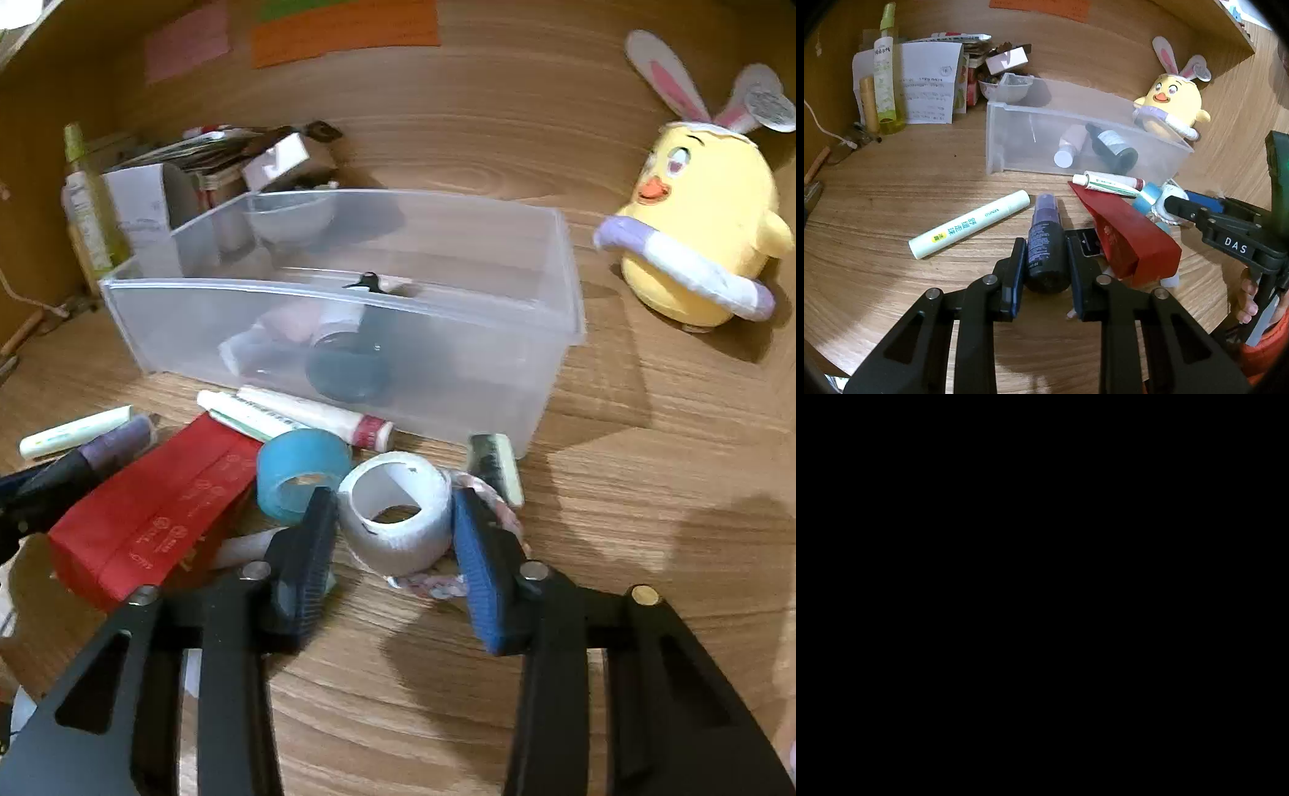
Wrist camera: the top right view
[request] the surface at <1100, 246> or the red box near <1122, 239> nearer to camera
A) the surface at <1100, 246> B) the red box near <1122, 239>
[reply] B
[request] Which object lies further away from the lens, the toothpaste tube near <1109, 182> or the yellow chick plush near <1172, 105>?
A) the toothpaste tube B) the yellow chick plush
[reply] B
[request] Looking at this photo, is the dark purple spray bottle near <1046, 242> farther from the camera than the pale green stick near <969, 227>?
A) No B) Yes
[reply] A
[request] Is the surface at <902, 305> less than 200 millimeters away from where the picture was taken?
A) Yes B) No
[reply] A
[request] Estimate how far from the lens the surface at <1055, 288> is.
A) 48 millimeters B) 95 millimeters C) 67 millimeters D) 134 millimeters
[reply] B
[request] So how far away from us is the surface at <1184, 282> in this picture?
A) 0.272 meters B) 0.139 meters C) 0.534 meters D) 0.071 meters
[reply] B
